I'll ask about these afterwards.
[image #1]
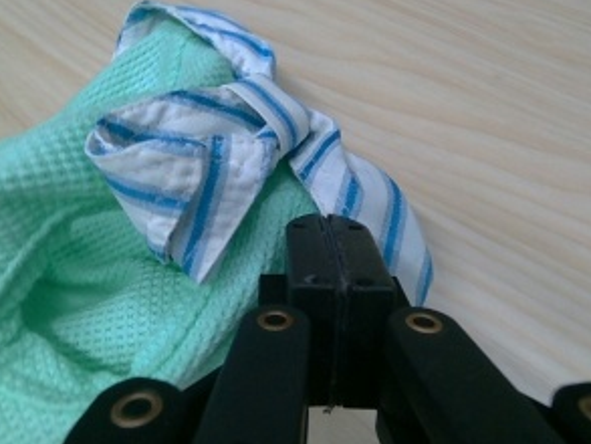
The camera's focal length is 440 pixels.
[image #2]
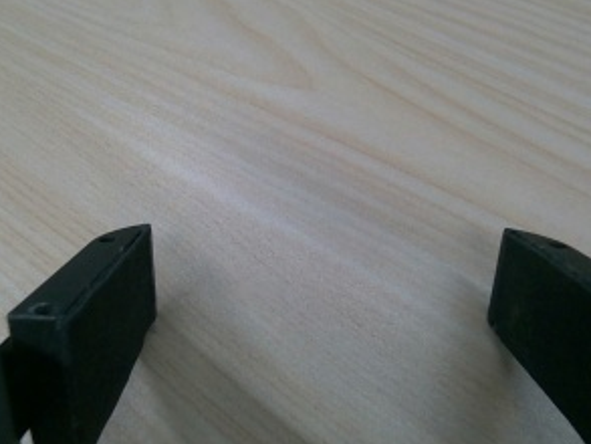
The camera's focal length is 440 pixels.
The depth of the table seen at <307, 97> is 13.6cm.
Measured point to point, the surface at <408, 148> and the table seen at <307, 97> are 3.5cm apart.
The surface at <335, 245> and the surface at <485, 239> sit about 3.9cm from each other.
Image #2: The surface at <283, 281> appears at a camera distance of 10.8cm.
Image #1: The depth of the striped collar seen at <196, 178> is 9.9cm.
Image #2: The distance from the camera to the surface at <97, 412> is 6.7cm.
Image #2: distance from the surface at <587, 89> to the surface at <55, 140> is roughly 16.5cm
